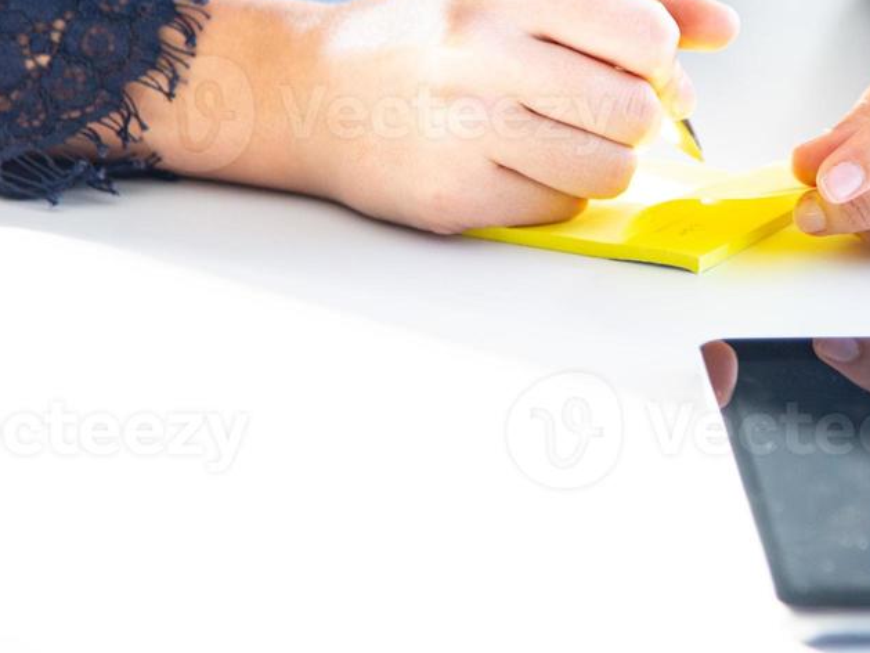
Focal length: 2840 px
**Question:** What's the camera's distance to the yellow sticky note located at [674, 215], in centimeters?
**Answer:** Depth: 114.0 cm.

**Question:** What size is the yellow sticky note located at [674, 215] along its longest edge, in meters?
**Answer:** It's about 0.135 m long.

